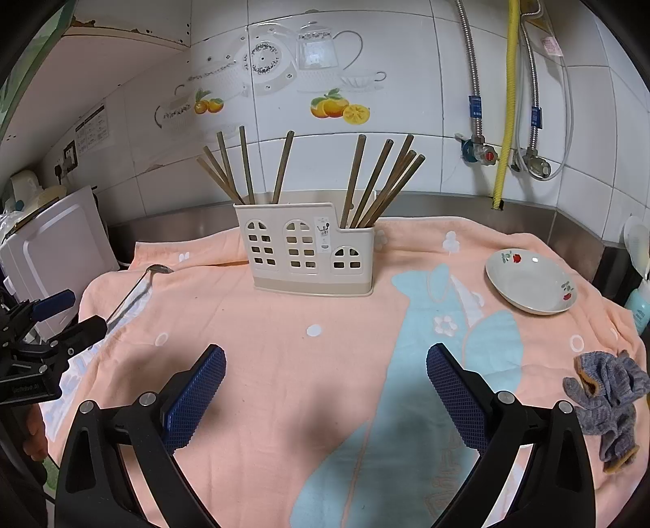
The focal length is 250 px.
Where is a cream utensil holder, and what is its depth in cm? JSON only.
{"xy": [299, 250], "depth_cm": 33.7}
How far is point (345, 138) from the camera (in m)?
0.381
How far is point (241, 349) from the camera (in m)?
0.292
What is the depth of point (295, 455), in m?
0.180
